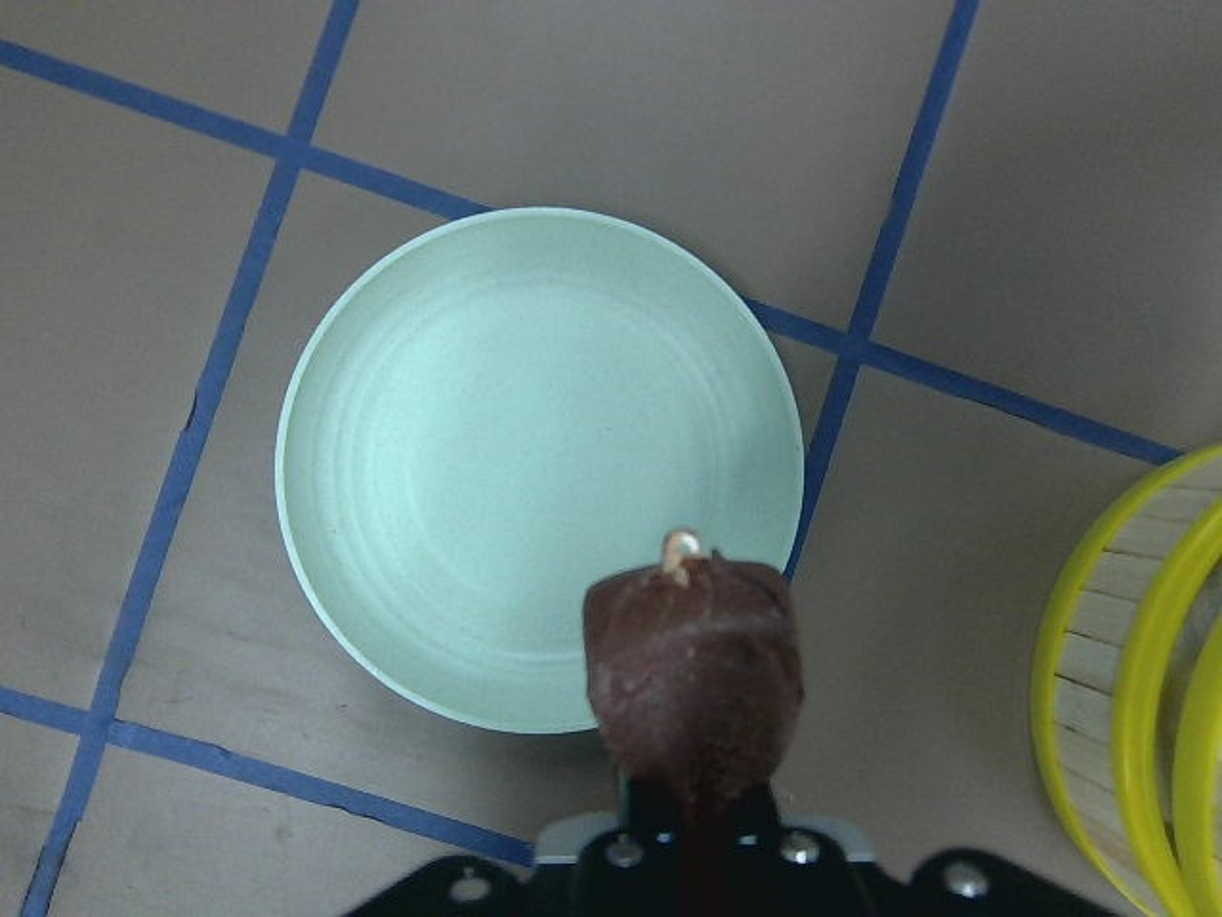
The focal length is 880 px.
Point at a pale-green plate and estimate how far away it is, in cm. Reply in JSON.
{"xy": [537, 392], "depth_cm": 35.6}
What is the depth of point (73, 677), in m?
0.347
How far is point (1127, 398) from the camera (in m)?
0.376
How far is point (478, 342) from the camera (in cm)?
35.3
